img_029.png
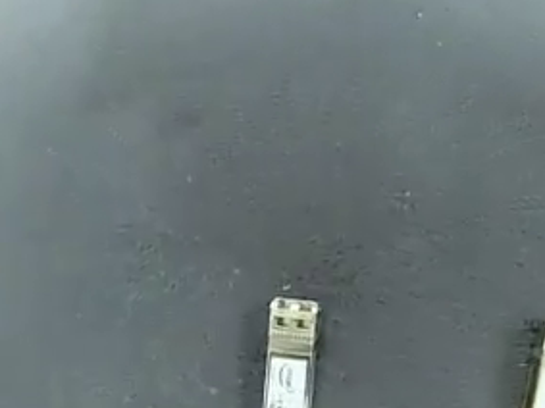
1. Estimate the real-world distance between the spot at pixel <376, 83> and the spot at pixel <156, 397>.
That's roughly 5.2 inches.
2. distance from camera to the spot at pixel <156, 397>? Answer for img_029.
4.8 inches or so.
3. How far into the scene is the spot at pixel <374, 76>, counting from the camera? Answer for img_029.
The spot at pixel <374, 76> sits about 5.4 inches away.
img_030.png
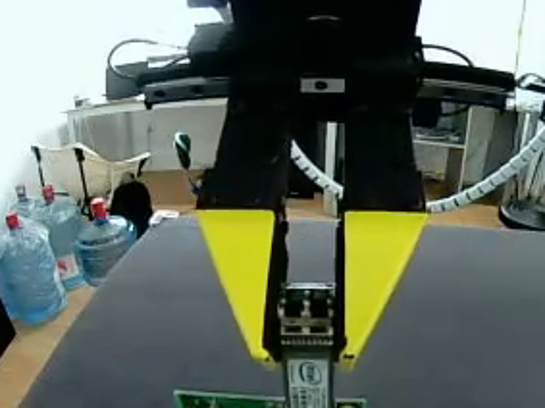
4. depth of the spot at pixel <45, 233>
Maybe 62.2 inches.
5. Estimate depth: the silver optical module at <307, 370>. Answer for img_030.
Depth: 4.6 inches.
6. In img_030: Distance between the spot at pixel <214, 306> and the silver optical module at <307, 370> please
Close to 12.2 inches.
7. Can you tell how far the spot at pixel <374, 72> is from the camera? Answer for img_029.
Depth: 5.5 inches.
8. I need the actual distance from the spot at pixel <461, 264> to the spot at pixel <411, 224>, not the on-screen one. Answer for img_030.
They're about 15.4 inches apart.
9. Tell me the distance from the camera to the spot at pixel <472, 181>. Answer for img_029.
Estimated at 4.7 inches.
